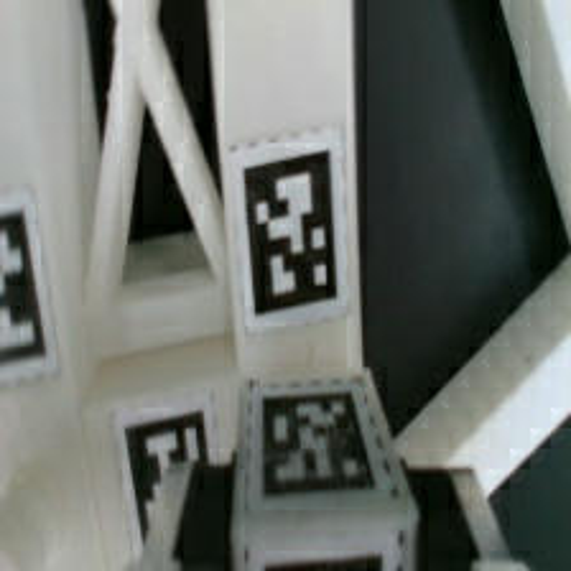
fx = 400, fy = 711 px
Pick the nearer of the surface at (442, 432) and the surface at (57, 31). Answer in a sentence.
In the depth comparison of the surface at (442, 432) and the surface at (57, 31), the closer one is the surface at (57, 31).
Find the distance between the surface at (85, 161) and the camera. Give it in millimeters. Roughly is fine. Answer in a sentence.
The distance between the lens and the surface at (85, 161) is 108 mm.
Which one is more distant from the lens: the surface at (470, 350) or the surface at (21, 238)? Answer in a sentence.
Of the surface at (470, 350) and the surface at (21, 238), the one sitting further away is the surface at (470, 350).
How far is the surface at (490, 179) from me, looking through this camera? Give it in millimeters. Roughly is fine. Answer in a sentence.
Along the camera's viewing axis, the surface at (490, 179) is 189 mm out.
is the surface at (421, 375) closer than 130 mm to the camera
True or false?
false
